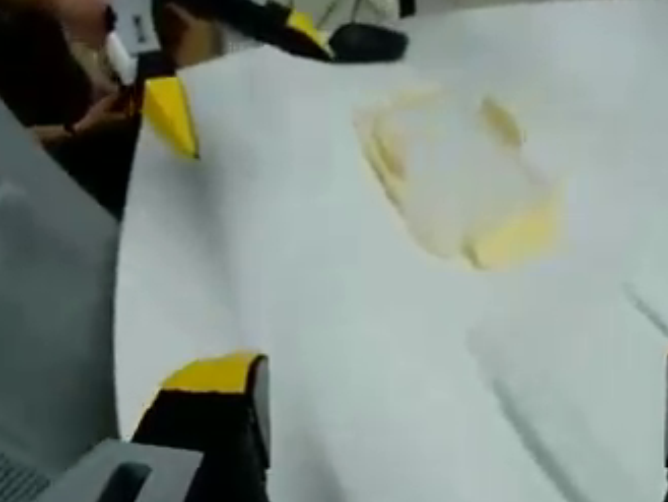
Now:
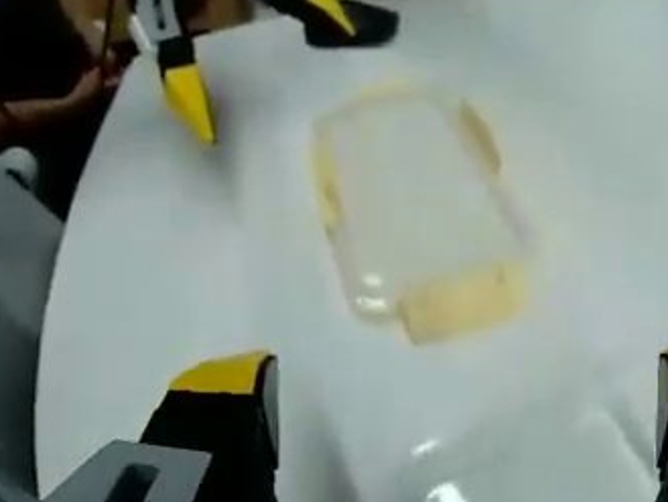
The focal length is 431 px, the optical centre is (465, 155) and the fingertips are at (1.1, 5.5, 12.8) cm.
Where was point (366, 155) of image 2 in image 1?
[409, 144]
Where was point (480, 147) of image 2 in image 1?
[502, 130]
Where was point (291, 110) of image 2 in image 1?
[325, 120]
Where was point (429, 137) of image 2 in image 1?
[461, 126]
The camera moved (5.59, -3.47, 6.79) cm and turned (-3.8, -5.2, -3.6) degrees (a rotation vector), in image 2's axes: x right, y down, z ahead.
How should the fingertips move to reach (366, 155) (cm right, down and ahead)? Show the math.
In image 1: (409, 144)
Lens distortion: small
Without the rotation = (409, 144) rotated by (3.8, 5.2, 3.6) degrees = (450, 113)
Shift in x = 450 − 366 = 84 px
Pixels from centre = 450 − 465 = -15 px
Depth = (focal length × move right − pixels from centre × move ahead) / shift = (431 × 5.59 − (-15) × 6.79) / 84 = (2409.29 − (-101.85)) / 84 = 2511.14 / 84 = 29.9 cm
Right of the camera = (x − centre x) × depth / focal length = (366 − 465) × 29.9 / 431 = -6.9 cm
Down from the camera = (y − centre y) × depth / focal length = (155 − 155) × 29.9 / 431 = 0.0 cm
Offset = (right, down, depth) − fingertips = (-6.9, 0.0, 29.9) − (1.1, 5.5, 12.8) = (-8.0, -5.5, 17.1) cm
Between the fingers? no
